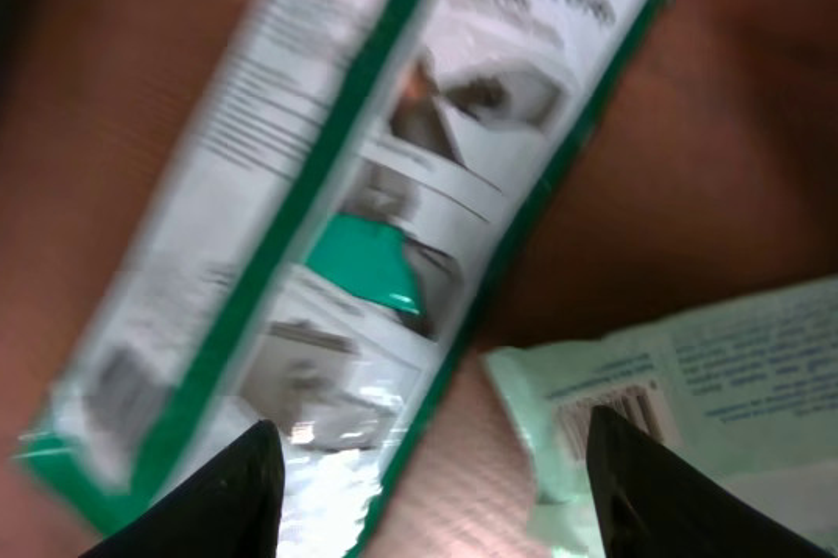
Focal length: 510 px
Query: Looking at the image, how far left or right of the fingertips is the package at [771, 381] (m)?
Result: Something like 0.076 metres right.
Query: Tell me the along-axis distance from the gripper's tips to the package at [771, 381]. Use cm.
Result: Looks like 1.8 centimetres.
